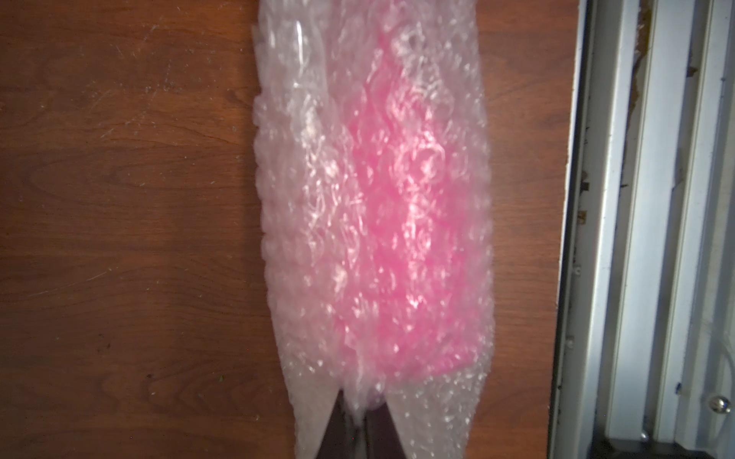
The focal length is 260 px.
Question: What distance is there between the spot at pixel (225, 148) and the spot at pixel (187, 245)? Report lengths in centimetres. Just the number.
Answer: 6.2

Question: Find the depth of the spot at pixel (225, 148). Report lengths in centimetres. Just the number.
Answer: 15.8

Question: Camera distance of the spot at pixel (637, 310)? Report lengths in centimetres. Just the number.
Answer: 15.8

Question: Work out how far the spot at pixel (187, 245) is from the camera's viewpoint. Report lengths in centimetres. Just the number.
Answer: 16.4

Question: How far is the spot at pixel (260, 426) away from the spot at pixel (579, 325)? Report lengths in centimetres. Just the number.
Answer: 21.8

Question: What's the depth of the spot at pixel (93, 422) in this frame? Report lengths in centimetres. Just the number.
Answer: 17.8

